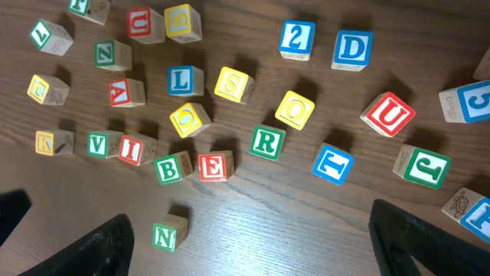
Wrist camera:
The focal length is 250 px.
If this photo were rotated a quarter turn counterclockwise, would the red-faced cube at (388, 113) end up above or below the yellow-faced cube at (189, 118)? Answer: Above
False or true: from the camera, it is false that the yellow-faced cube at (189, 118) is right of the yellow cube at (296, 106)? Answer: True
If you counted objects on each side of the photo's vertical midline, which side's count, right or left, would include the red-faced cube at (388, 113)? Answer: Right
